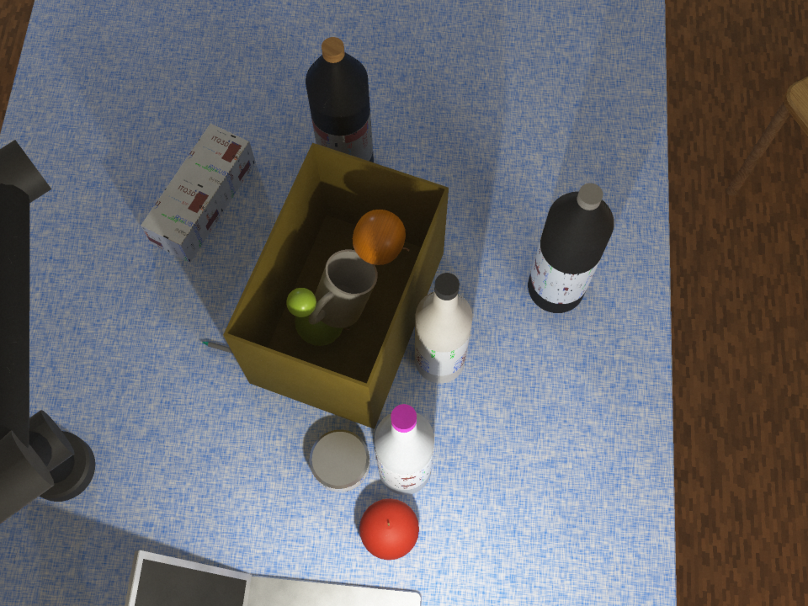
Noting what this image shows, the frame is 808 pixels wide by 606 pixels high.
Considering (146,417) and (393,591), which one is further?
(146,417)

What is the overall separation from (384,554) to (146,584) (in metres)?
0.315

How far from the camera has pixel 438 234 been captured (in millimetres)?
1391

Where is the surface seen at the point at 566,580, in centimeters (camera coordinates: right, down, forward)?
(22.5, 38.4, 136.1)

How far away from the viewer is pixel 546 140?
1.608m

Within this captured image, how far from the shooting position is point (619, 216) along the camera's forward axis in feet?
5.114

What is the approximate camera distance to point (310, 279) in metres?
1.520

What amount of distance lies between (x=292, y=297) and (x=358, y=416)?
0.208m

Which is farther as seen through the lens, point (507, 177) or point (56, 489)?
point (507, 177)

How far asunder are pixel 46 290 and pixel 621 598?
0.966m

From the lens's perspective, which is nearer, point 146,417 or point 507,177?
point 146,417

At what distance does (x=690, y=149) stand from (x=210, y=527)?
1.807m

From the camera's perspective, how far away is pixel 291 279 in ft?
4.863

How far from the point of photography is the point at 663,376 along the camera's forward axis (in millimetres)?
1465

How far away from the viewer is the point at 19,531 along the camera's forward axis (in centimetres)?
138.9

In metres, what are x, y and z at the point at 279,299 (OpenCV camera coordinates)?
(-0.184, -0.006, 1.455)

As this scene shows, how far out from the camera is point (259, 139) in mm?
1612
